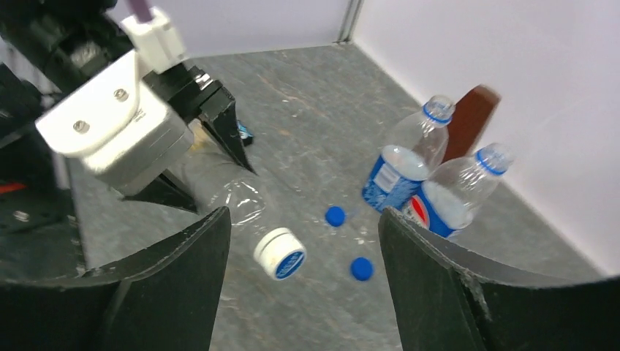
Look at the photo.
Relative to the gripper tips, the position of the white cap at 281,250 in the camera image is lower.
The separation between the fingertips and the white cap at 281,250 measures 65 millimetres.
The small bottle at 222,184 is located 105 millimetres from the end effector's fingertips.
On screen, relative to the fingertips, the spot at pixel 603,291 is lower.
